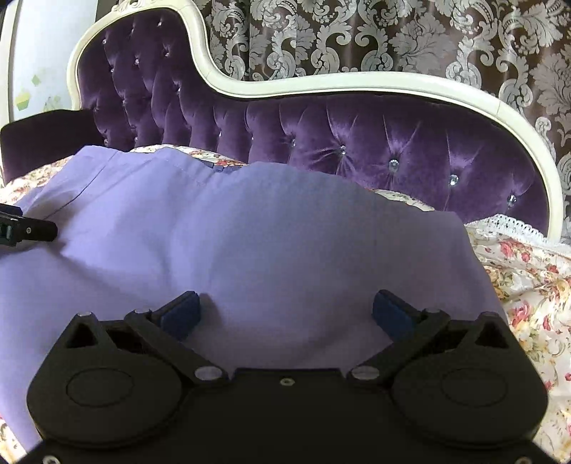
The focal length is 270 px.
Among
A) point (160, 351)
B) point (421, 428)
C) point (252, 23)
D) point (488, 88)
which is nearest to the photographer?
point (421, 428)

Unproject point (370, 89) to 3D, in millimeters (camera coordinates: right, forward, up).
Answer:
(118, 334, 216)

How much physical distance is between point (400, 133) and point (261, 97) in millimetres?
252

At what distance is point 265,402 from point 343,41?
1.506 feet

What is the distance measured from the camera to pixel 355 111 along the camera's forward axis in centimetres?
35.9

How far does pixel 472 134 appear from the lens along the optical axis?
288 mm

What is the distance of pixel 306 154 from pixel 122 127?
18.45 inches

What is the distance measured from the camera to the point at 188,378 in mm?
53

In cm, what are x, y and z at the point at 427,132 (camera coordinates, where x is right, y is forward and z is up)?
(19.3, 31.8, 14.7)

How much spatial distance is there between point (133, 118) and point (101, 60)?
241mm

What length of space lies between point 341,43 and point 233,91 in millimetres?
229

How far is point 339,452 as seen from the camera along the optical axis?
0.034 m

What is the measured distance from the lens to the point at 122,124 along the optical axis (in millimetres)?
519

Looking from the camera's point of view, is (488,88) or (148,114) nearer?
(488,88)

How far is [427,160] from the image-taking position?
1.077 ft

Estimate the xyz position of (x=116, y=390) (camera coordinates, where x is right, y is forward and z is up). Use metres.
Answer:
(-0.039, 0.043, -0.034)

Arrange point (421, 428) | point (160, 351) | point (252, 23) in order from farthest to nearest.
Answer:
1. point (252, 23)
2. point (160, 351)
3. point (421, 428)

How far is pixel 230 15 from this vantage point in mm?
406

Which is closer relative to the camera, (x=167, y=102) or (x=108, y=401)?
(x=108, y=401)

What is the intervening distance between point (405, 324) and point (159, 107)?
2.115 ft

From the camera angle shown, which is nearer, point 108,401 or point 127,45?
point 108,401

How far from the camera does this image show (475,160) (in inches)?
11.63

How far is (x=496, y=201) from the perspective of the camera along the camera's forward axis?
294 millimetres
